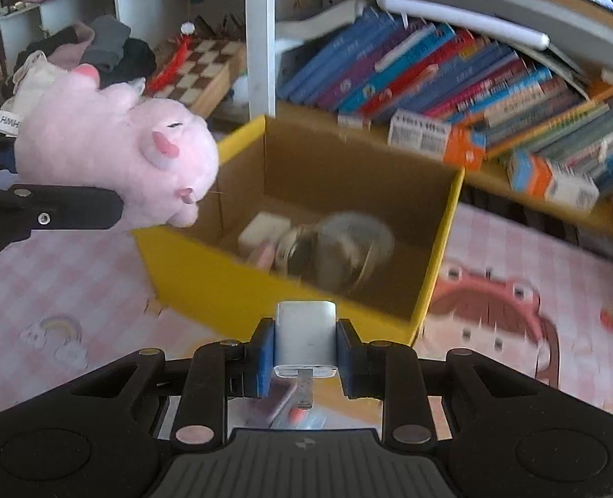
Ranking point x=47, y=72 and point x=96, y=149 by distance from the camera, which comes out farther?
(A) point x=96, y=149
(B) point x=47, y=72
(B) point x=47, y=72
distance point x=47, y=72 and point x=103, y=105
(A) 20.7 in
(B) 35.4 in
(A) 20.7 in
Point x=271, y=11 — depth?
(A) 41.2 in
(B) 27.0 in
(C) 11.7 in
(D) 17.8 in
(D) 17.8 in
Give the depth of point x=207, y=155 relative to the camera.
(A) 12.7 in
(B) 26.6 in
(C) 55.8 in
(D) 6.1 in
(D) 6.1 in
What depth does the camera see point x=296, y=252 at?
(A) 85.0 in
(B) 13.7 in
(C) 25.1 in
(D) 46.2 in
(B) 13.7 in
What's the distance to point x=103, y=105 from the camera position?
(A) 2.1 in
(B) 3.4 in
(C) 1.3 in
(D) 5.4 in
(D) 5.4 in
How far is point x=501, y=380 from me, looking through this camera?
(A) 2.9 in
(B) 1.7 in
(A) 2.9 in
Could you tell me how far apart point x=207, y=155 and point x=271, y=11 really are?
(A) 40.9 in
(B) 26.1 in
(C) 16.6 in
(D) 10.6 in
(C) 16.6 in
